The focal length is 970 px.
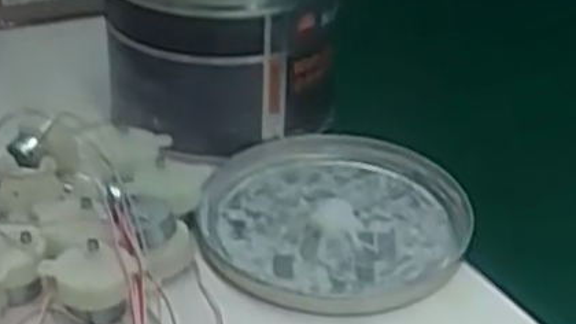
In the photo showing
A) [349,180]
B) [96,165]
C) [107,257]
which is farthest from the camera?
[349,180]

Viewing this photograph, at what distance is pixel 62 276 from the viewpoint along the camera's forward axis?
15.43 inches

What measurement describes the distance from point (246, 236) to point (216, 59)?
3.40 inches

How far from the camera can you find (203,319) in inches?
16.04

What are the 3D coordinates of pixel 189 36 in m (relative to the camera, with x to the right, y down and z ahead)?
(-0.047, -0.061, 0.470)

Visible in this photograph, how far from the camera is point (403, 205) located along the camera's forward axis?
1.595 ft

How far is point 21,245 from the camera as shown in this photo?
40.4 cm

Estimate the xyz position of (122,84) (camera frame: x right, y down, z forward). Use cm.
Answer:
(-8.8, -4.1, 51.6)

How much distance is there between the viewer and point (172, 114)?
0.484 m

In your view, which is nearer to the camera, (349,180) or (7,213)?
(7,213)

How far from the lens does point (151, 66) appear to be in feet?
1.588

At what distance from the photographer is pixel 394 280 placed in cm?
43.4

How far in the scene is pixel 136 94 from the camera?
0.501 m

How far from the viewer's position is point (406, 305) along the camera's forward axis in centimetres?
42.3

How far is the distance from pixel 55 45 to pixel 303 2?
0.198 metres

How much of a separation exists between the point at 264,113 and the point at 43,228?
13.5 centimetres

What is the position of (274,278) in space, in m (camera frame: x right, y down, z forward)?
(-0.006, 0.052, 0.432)

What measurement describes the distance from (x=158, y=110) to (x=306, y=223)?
0.320ft

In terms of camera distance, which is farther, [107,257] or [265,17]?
[265,17]

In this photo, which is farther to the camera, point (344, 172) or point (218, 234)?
point (344, 172)

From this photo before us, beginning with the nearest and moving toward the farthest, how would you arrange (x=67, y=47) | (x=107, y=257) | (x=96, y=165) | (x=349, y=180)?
(x=107, y=257) < (x=96, y=165) < (x=349, y=180) < (x=67, y=47)

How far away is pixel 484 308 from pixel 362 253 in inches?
2.45

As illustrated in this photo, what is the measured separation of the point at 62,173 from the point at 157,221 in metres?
0.063
